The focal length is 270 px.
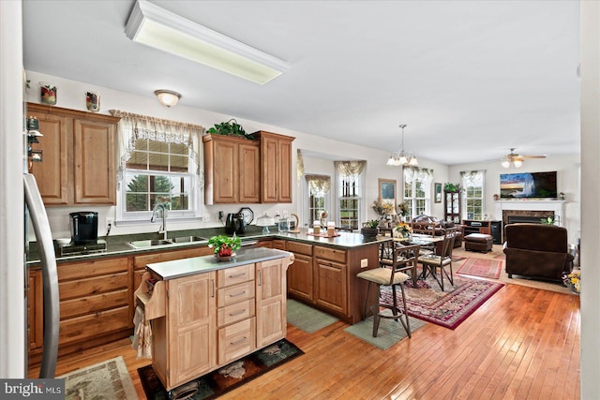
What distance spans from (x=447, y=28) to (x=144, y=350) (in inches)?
128

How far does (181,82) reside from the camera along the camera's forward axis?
3076 millimetres

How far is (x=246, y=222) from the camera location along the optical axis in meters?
4.42

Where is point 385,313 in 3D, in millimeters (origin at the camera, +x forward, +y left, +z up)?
(3402, -1062, -1405)

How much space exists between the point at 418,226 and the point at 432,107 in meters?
3.55

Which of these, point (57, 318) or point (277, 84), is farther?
point (277, 84)

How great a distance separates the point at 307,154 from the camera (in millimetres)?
5777

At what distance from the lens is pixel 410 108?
388 cm

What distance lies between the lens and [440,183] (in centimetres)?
946

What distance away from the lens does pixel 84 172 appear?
2879 mm

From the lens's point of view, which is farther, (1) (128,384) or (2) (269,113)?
(2) (269,113)

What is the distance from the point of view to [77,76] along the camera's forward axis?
9.50 feet

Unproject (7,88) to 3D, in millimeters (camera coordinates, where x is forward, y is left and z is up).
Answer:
(365, 388, 148)

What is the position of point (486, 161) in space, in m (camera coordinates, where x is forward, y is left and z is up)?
(9.05, -6.13, 1.27)

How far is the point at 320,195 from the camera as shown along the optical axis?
660 centimetres

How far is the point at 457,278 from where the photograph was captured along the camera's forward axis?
484 cm

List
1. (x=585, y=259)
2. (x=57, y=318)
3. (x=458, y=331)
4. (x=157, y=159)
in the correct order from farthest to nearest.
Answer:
(x=157, y=159)
(x=458, y=331)
(x=57, y=318)
(x=585, y=259)

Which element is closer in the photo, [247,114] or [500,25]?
[500,25]

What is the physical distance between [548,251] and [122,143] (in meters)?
6.49

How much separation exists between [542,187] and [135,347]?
10515 millimetres

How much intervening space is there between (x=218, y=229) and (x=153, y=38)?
2630 millimetres

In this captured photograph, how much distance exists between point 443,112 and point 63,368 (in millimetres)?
5259

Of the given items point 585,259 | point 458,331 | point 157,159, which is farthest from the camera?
point 157,159
